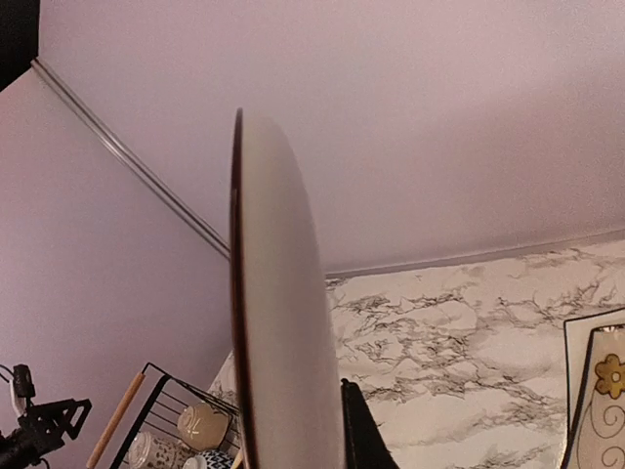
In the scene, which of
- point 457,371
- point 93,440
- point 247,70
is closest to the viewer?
point 457,371

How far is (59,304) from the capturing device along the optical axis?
640 mm

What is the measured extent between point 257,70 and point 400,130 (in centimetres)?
22.1

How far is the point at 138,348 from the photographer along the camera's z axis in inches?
29.40

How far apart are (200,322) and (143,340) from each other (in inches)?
6.72

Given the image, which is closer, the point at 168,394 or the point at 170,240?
the point at 168,394

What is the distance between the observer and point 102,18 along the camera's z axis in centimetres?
47.3

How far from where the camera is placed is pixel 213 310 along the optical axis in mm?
903

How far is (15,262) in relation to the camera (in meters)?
0.58

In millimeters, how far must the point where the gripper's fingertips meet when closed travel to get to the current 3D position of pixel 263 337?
50

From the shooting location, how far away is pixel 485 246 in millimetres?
485

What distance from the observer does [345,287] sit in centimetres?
69.8

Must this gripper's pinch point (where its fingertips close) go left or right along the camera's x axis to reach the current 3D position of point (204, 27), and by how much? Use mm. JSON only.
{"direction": "left", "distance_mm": 149}

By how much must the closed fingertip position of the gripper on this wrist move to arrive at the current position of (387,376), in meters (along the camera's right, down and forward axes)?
(0.123, 0.164, 0.370)

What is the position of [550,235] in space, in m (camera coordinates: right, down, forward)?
(0.360, 0.005, 0.402)

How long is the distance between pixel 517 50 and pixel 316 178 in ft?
1.23

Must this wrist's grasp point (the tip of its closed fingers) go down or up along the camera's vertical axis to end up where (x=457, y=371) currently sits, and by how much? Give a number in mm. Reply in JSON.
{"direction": "down", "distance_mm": 133}

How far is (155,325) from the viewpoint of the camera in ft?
2.59

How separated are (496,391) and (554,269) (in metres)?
0.19

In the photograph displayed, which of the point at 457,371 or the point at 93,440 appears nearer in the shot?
the point at 457,371

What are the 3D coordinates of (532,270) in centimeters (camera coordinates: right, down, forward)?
(32.6, 5.4, 40.3)

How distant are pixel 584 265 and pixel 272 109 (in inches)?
19.98

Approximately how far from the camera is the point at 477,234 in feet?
1.57

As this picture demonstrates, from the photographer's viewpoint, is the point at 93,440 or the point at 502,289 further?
the point at 93,440

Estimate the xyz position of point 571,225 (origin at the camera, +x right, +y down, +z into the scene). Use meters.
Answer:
(0.377, -0.010, 0.370)

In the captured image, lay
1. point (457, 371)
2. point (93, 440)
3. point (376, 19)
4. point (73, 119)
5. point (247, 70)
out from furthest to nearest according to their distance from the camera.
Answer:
point (73, 119) → point (93, 440) → point (247, 70) → point (457, 371) → point (376, 19)

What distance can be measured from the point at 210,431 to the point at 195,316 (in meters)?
0.38
